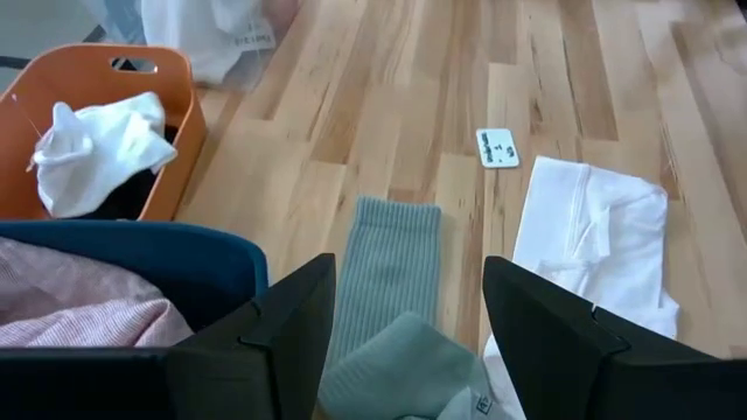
How far away from the fingertips is the grey-green cloth @ (391, 268) in centimetres?
Answer:
Measured at the fingertips, my distance to the grey-green cloth @ (391, 268) is 20.2cm.
